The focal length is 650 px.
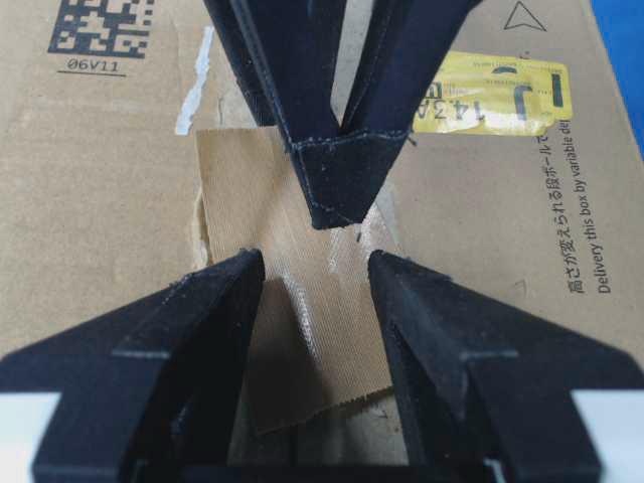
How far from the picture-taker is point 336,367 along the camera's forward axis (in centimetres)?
15.7

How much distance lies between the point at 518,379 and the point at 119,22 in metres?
0.185

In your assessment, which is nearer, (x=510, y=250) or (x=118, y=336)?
(x=118, y=336)

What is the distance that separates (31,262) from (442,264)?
4.31 inches

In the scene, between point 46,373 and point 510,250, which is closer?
point 46,373

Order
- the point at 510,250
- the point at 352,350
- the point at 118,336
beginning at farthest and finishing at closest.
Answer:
the point at 510,250, the point at 352,350, the point at 118,336

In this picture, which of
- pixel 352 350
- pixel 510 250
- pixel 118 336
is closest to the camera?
pixel 118 336

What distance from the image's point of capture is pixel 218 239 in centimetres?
16.9

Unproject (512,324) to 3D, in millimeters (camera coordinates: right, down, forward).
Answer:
(30, 12, 101)

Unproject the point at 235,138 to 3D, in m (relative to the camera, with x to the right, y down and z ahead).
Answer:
(-0.023, -0.031, 0.181)

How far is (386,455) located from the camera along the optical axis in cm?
15.8

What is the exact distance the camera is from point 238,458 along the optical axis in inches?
6.12

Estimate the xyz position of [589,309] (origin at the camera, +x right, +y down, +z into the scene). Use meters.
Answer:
(0.073, 0.016, 0.175)

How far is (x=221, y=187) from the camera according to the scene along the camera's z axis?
0.575 feet

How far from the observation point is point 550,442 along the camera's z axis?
72mm

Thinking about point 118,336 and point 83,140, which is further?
point 83,140

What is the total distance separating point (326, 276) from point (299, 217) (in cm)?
1.8

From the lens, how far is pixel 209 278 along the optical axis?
12.6 centimetres

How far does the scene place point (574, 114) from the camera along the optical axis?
8.34 inches

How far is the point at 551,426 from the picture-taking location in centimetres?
7.4

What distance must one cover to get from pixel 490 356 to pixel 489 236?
0.102m

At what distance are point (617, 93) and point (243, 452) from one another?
169 millimetres

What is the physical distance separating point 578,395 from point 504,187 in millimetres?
122
